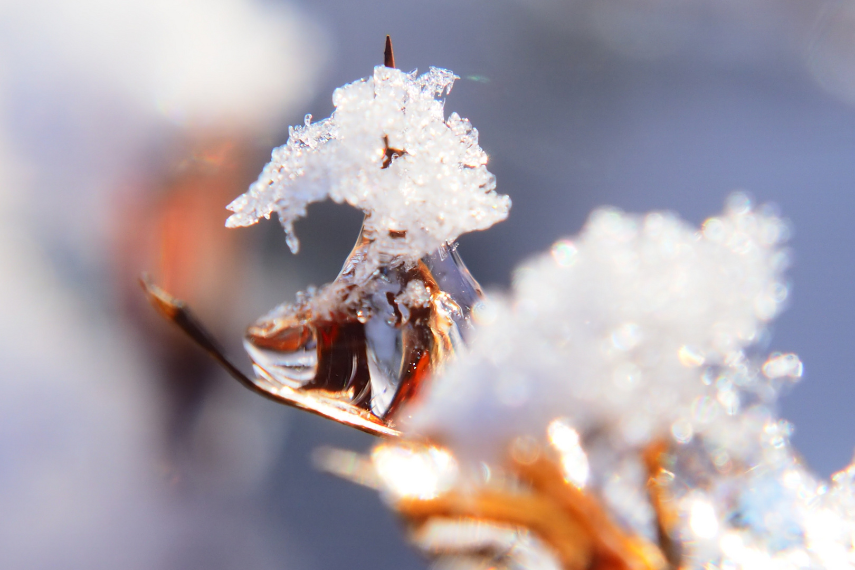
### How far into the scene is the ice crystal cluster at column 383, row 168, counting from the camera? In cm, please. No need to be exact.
2 centimetres.

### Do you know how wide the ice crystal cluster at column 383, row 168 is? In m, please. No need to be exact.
0.01 metres.

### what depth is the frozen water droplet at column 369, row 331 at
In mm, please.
25 millimetres.

